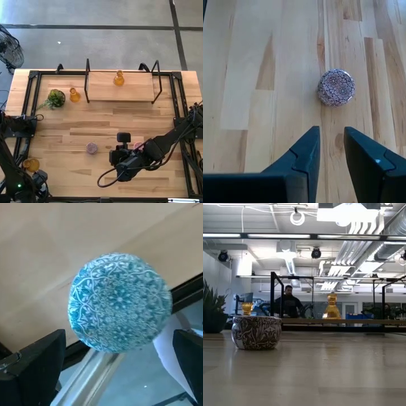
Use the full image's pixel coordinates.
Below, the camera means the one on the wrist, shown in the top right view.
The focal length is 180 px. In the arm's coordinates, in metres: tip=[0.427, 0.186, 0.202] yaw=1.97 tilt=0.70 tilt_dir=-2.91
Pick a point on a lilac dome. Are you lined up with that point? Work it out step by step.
Lilac dome: pixel (335, 87)
Spot straight below the gripper: (306, 152)
Offset right in the picture ≈ 0.042 m
Offset up in the picture ≈ 0.104 m
Picture right, in the arm's axes = (cos(yaw), sin(yaw)) = (cos(1.97), sin(1.97)) = (-0.389, 0.921)
Picture up, in the arm's axes = (-sin(yaw), cos(yaw)) = (-0.921, -0.389)
Move = offset right × picture right + offset up × picture up = 0.042 × (-0.389, 0.921) + 0.104 × (-0.921, -0.389) = (-0.112, -0.002) m
New position = tip + move = (0.427, 0.186) + (-0.112, -0.002) = (0.315, 0.184) m
Distance to move = √((-0.112)² + (-0.002)²) = 0.112 m
Lined up (within 0.02 m)? 0.112 ≥ 0.02, so no
